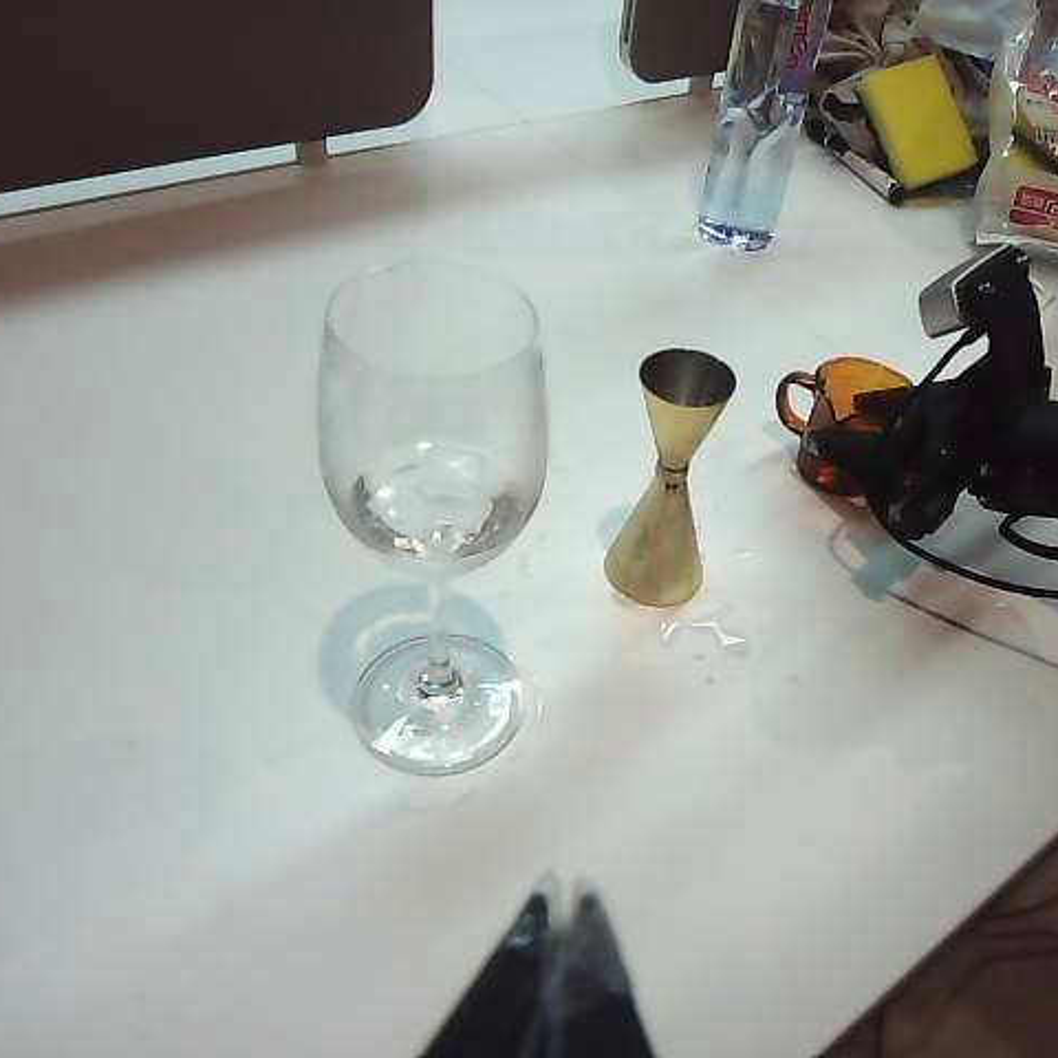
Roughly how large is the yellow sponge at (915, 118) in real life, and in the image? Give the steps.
Physical size ≈ 10.1 cm
Edges: (894, 66), (940, 176)
Size in the image = √((940 - 894)² + (176 - 66)²) = 119 px
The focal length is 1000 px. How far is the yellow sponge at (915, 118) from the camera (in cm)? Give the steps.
Distance = focal length · physical size / size in the image = 1000 · 10.1 / 119 = 84.9 cm
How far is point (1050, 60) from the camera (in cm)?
83.8
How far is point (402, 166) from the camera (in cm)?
79.5
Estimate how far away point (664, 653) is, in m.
0.483
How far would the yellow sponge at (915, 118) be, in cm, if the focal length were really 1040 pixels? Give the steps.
Distance = focal length · physical size / size in the image = 1040 · 10.1 / 119 = 88.3 cm
